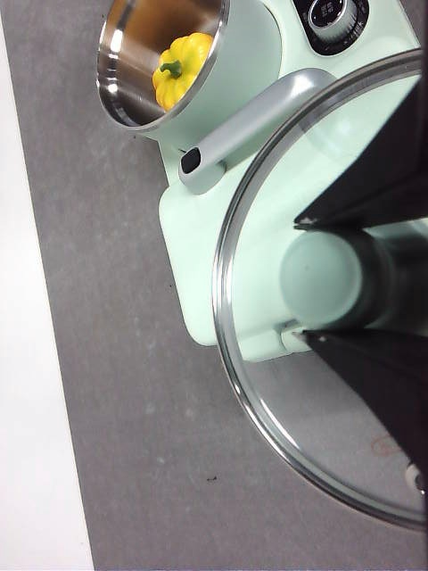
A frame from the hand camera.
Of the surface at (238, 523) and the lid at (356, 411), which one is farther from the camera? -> the surface at (238, 523)
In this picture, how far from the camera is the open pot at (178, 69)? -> 37.3 centimeters
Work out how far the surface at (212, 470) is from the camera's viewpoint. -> 46.9 centimeters
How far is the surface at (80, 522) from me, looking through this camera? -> 61.4 centimeters
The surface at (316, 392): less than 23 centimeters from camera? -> yep
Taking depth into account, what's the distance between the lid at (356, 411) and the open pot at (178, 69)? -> 33.5 centimeters
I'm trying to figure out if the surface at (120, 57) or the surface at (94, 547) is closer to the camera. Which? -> the surface at (120, 57)
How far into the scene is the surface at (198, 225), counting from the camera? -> 37.7 centimeters
